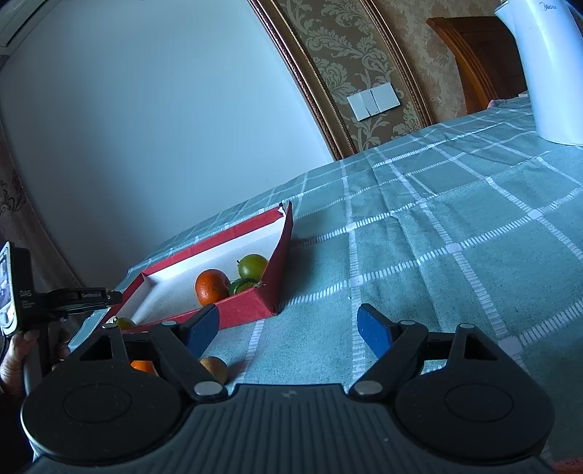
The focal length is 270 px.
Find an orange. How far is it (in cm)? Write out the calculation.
Position in the image: (211, 287)
Edge pixels: (195, 293), (228, 278)
Size in pixels = sqrt((228 - 195)^2 + (293 - 278)^2) = 36 px
Physical size ≈ 3.9 cm
Depth = focal length * physical size / size in pixels = 270 * 3.9 / 36 = 29.2 cm
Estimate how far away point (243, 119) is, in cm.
85.9
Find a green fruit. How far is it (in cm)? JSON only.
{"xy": [251, 265], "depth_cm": 28.3}
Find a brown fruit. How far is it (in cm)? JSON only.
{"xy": [213, 364], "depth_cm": 18.5}
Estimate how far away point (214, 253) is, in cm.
43.2
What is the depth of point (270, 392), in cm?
5.5
